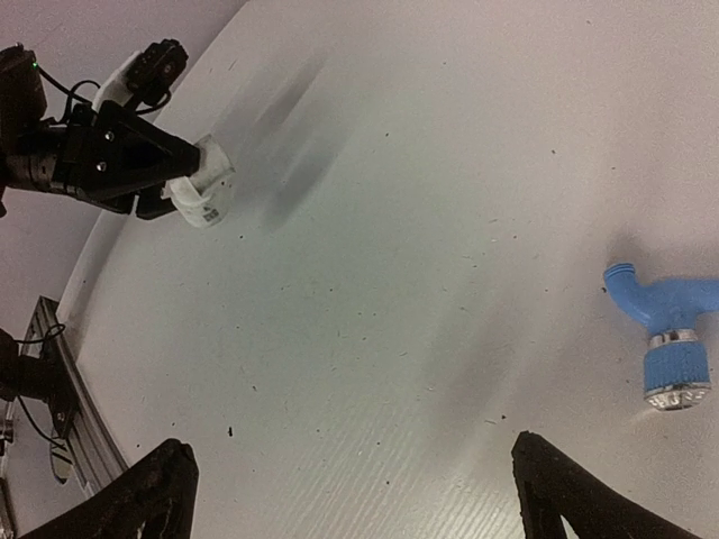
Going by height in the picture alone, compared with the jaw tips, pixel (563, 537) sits lower.
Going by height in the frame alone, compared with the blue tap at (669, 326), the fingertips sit lower.
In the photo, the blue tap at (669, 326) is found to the right of the gripper.
